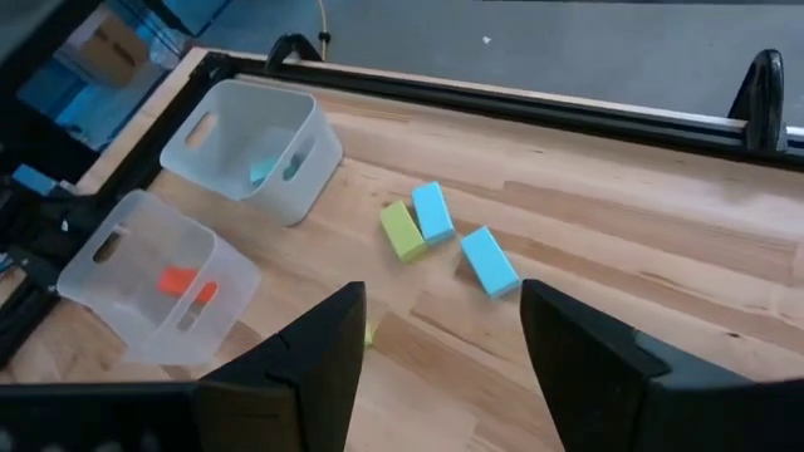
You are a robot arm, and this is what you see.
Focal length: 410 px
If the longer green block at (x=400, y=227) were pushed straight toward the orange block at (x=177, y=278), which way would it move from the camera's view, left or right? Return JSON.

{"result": "left"}

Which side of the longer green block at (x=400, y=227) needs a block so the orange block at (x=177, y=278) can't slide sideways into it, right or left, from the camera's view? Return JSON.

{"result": "left"}

